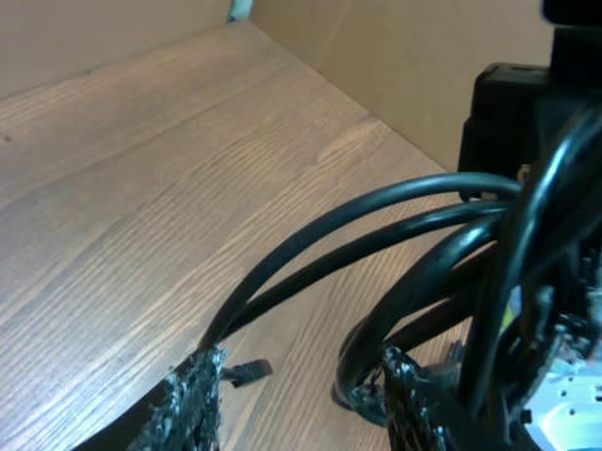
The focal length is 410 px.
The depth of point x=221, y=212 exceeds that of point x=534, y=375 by fifty centimetres.
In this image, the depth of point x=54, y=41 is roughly sixty centimetres.
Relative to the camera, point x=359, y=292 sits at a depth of sixty-three centimetres.
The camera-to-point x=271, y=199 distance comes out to sixty-seven centimetres.
